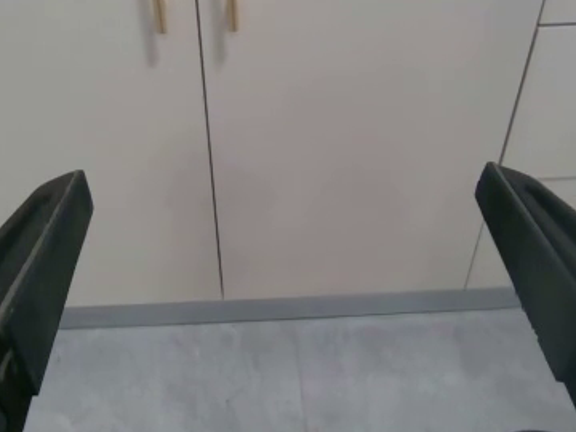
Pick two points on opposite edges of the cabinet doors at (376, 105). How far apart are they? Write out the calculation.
True size ≈ 39.0 cm
Edge pixels: (210, 105), (511, 105)
Size in pixels = 511 - 210 = 301 px
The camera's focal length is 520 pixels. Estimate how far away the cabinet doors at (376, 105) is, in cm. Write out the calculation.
Distance = focal length * true size / size in pixels = 520 * 39.0 / 301 = 67.4 cm
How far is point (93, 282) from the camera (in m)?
0.819
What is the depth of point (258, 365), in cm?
89.7
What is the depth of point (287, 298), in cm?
87.5
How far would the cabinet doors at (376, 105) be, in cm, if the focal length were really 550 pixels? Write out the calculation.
Distance = focal length * true size / size in pixels = 550 * 39.0 / 301 = 71.3 cm
